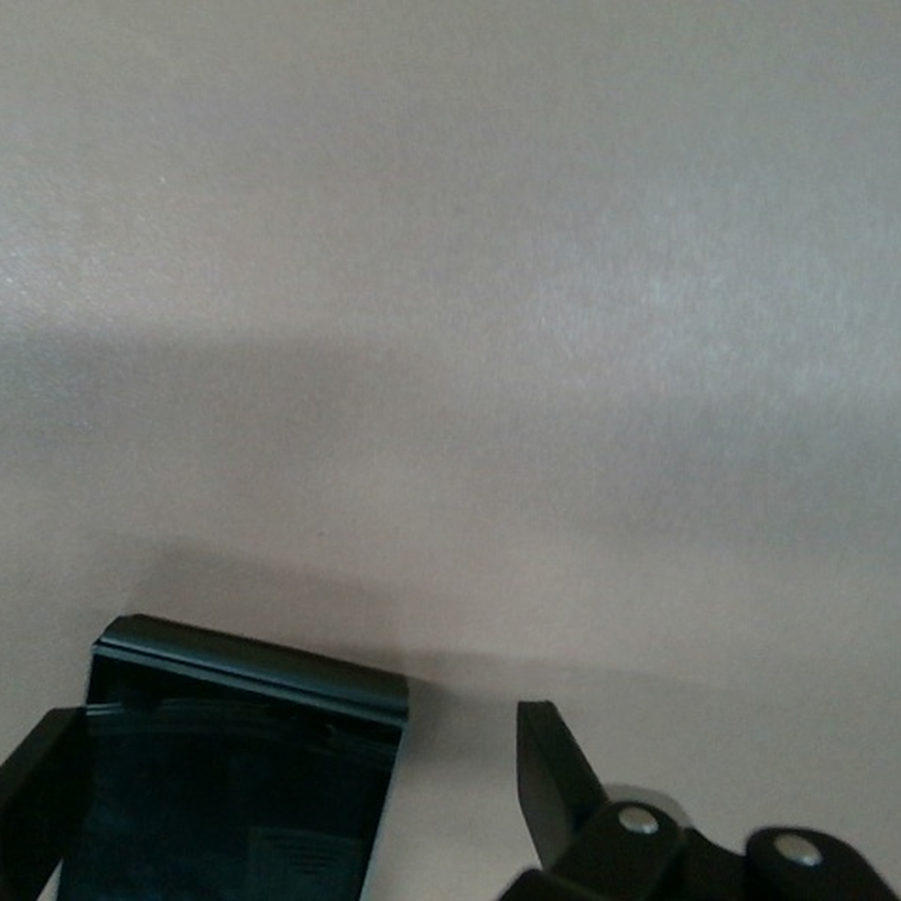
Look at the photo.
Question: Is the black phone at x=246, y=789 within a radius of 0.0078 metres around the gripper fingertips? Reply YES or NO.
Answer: NO

